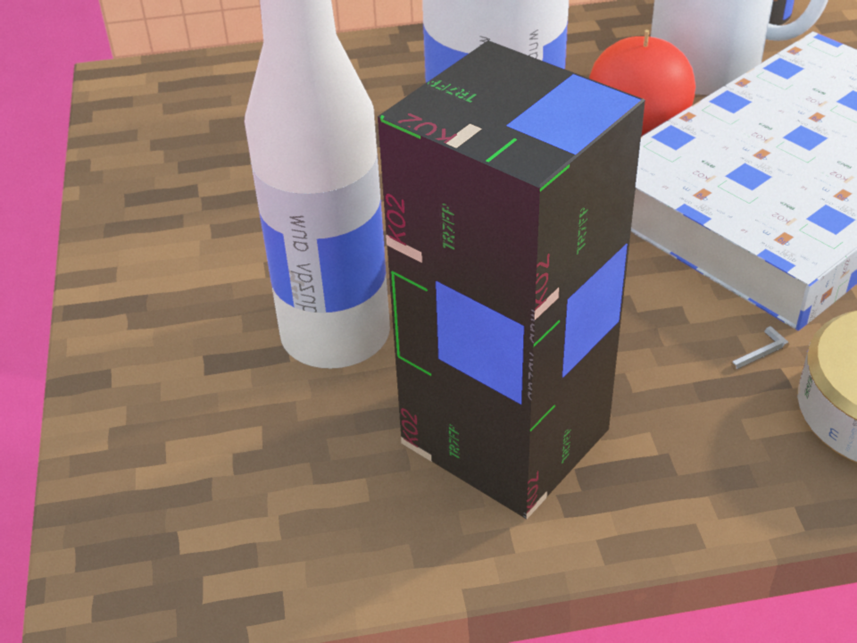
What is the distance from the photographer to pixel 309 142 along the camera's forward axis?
522 mm

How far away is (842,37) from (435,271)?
50.4 cm

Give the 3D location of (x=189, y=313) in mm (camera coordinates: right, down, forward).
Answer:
(-133, -4, 653)

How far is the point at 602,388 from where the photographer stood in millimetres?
548

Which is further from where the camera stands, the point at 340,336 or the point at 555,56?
the point at 555,56

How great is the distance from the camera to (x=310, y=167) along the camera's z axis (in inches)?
20.86

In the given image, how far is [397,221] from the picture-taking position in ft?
1.57

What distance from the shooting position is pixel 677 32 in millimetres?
776

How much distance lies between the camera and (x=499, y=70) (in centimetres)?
46.7

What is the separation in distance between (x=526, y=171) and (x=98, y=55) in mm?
1861

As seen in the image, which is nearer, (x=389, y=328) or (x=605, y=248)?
(x=605, y=248)

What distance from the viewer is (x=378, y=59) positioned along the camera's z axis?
0.84 m

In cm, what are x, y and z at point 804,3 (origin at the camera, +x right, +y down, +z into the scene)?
(28.3, -23.9, 88.2)

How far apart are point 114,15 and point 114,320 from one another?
56.6 centimetres

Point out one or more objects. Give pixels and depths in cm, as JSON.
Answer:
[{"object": "hex key", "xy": [762, 351], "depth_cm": 61.1}]

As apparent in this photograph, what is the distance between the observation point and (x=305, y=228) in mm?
554

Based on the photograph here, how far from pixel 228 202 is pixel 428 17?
6.56 inches

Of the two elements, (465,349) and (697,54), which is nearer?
(465,349)
